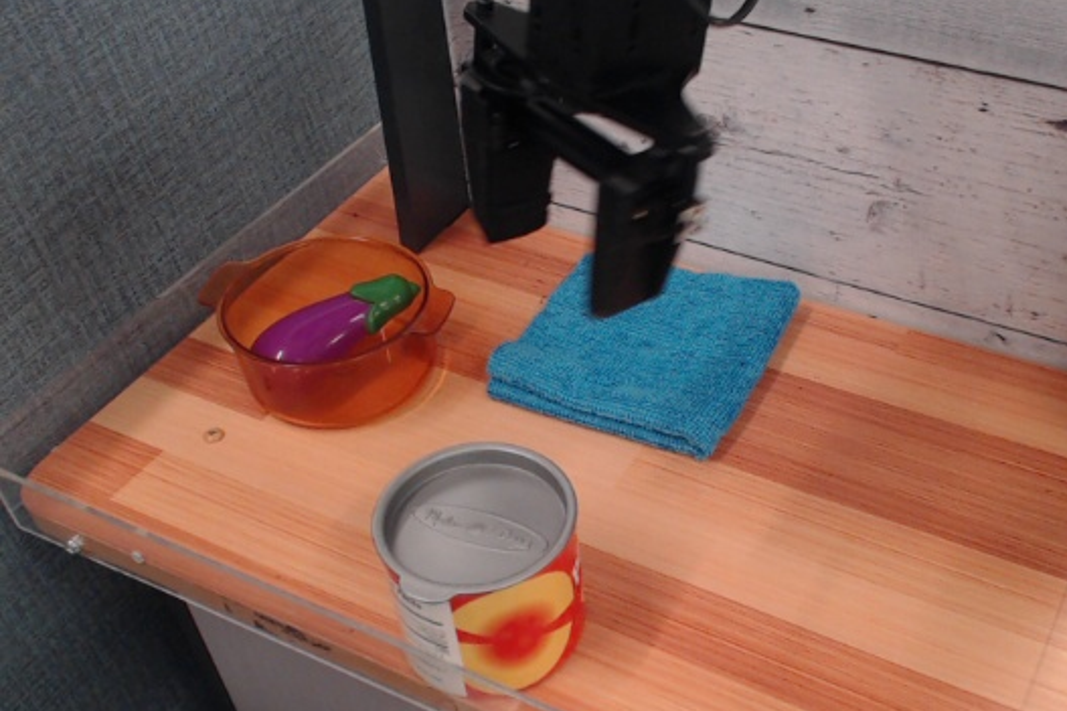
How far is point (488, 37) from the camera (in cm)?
37.8
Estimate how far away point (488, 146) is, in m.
0.381
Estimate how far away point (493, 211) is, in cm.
39.9
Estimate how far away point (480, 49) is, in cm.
38.1
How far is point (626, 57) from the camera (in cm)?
34.1
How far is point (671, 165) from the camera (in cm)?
34.0
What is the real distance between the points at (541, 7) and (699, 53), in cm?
5.0
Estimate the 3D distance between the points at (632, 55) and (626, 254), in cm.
5.4
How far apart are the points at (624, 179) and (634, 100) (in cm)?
2.3
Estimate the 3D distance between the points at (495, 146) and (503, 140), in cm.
0.3
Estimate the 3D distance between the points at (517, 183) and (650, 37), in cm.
7.6
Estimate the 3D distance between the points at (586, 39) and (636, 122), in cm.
2.5
